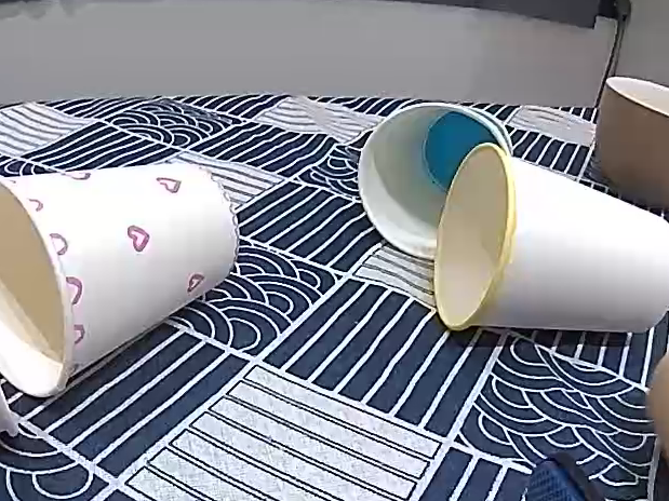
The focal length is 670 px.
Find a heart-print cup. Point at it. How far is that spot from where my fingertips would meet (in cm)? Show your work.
Where the fingertips would meet: pixel (253, 448), depth ≈ 13.1 cm
Heart-print cup: pixel (72, 265), depth ≈ 19.2 cm
Ahead = object depth - fingertip depth = 19.2 - 13.1 = 6.1 cm
Right of the fingertips ≈ -5.3 cm
Down from the fingertips ≈ -3.8 cm
Distance = √(ahead² + right² + down²) = √(6.1² + (-5.3)² + (-3.8)²) = 8.9 cm
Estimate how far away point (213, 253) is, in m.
0.248
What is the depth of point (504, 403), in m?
0.232
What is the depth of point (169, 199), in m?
0.233
